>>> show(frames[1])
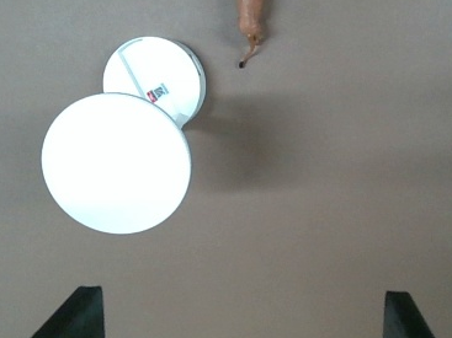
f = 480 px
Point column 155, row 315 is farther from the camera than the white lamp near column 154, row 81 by 111 mm.
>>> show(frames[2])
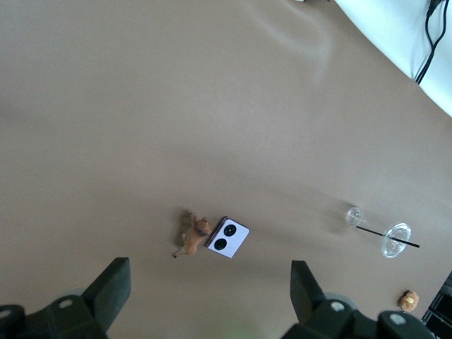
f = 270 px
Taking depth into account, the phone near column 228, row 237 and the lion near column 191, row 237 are 99 mm apart.
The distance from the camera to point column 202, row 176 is 584 mm.
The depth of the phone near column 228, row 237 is 638 mm.
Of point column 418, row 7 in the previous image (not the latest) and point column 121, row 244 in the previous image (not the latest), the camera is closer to point column 418, row 7 in the previous image (not the latest).
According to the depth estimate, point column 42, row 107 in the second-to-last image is 633 mm from the camera.
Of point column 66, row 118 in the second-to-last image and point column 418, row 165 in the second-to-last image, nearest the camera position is point column 66, row 118 in the second-to-last image.
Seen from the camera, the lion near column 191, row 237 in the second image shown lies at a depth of 576 mm.
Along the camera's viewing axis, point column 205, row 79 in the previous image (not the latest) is 592 mm out.
